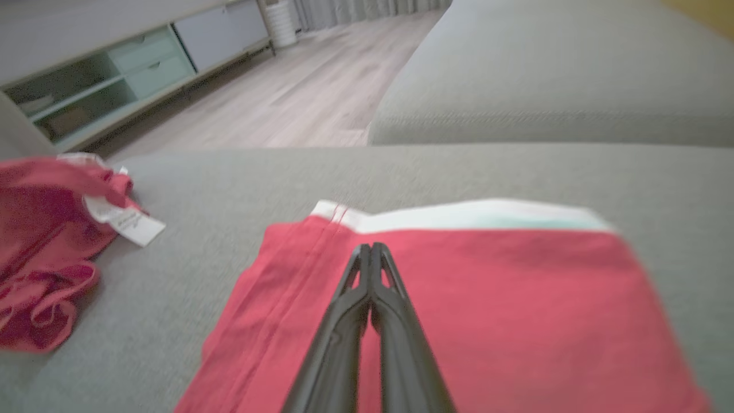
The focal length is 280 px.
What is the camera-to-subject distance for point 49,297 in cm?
17.2

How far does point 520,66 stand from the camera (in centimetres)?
40.1

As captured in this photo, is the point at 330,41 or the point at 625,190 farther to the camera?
the point at 330,41

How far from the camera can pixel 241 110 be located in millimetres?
1653

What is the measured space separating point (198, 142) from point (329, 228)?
159.4cm

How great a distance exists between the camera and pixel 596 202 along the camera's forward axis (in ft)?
0.567

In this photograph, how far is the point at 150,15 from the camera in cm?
186.8

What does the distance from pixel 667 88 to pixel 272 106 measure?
64.69 inches

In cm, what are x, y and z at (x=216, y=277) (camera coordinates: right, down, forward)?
(-9.8, 3.1, 18.3)

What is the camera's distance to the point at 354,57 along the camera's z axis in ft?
6.588

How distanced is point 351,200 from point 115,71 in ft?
6.857

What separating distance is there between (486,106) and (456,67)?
11.1 centimetres

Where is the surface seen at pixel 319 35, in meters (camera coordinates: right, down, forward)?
(-0.496, -1.988, 2.870)

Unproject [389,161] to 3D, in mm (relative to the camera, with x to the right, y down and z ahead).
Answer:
(20, -62, 259)

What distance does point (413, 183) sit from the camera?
8.69 inches

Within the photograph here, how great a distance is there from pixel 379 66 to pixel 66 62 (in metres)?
1.654

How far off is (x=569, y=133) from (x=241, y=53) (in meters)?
2.561

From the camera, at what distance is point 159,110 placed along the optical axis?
81.09 inches

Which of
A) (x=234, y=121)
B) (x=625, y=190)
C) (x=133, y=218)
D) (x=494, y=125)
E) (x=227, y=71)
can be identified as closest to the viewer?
(x=625, y=190)

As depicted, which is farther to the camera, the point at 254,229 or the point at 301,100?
the point at 301,100

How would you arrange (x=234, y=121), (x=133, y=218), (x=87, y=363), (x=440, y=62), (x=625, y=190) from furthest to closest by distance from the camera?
(x=234, y=121)
(x=440, y=62)
(x=133, y=218)
(x=625, y=190)
(x=87, y=363)

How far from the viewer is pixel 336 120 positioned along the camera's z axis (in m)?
1.275

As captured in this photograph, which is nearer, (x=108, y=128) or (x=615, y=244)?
(x=615, y=244)
